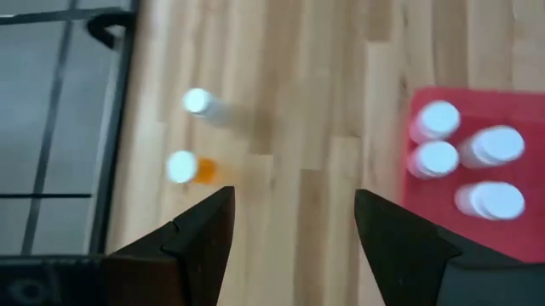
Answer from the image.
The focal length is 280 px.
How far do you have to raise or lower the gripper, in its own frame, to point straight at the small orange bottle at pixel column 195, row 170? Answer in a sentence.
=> The gripper's vertical error to the small orange bottle at pixel column 195, row 170, expressed in its own frame, is 9 cm down.
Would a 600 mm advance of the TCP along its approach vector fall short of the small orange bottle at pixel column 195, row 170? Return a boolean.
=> False
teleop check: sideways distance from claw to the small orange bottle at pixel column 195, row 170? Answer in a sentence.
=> The left/right gap between the gripper fingers and the small orange bottle at pixel column 195, row 170 measures 12 cm left.
